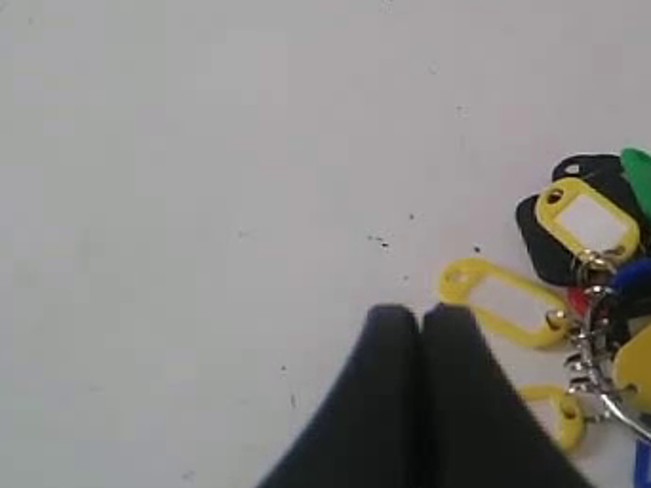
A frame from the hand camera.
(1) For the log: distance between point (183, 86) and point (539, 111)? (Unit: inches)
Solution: Around 6.0 in
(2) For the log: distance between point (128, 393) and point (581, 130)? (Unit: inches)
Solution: Around 7.6 in
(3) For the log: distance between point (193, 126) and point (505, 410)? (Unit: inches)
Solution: Around 12.2 in
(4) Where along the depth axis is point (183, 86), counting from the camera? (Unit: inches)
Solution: Around 16.0 in
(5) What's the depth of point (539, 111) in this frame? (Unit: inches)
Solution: Around 14.6 in
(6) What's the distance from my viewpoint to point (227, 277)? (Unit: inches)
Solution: Around 12.8 in
